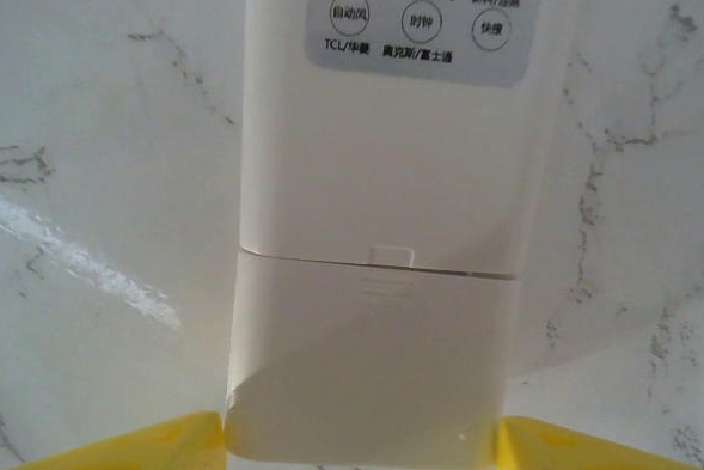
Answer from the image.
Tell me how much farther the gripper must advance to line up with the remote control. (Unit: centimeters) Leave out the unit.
0.7
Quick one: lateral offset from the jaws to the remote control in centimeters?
right by 0.4
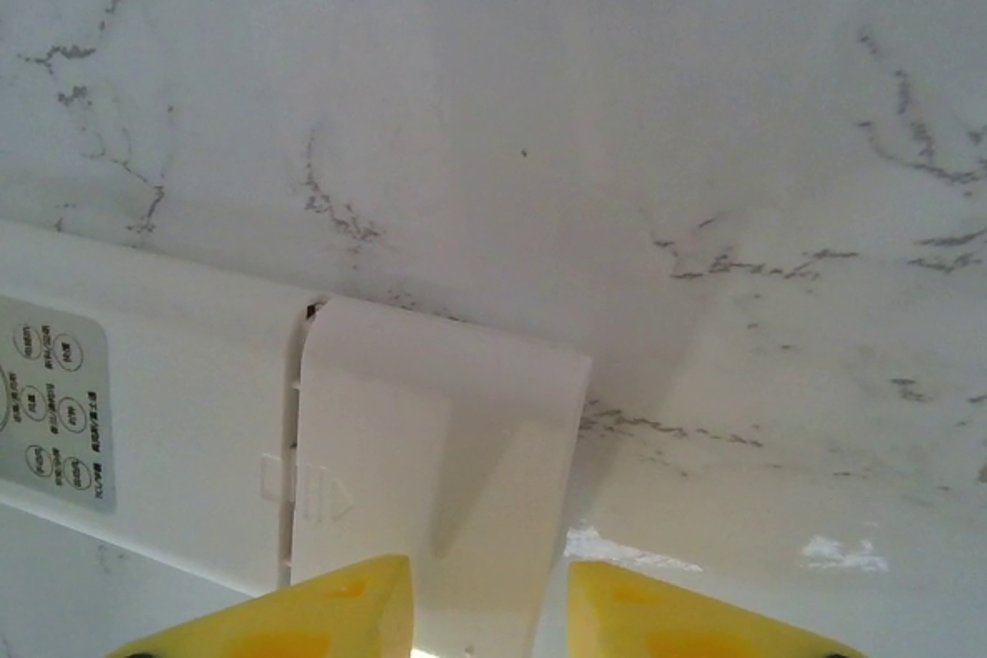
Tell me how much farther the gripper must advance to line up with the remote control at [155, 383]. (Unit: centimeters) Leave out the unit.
1.9
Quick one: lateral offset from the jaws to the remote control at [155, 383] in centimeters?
left by 5.2
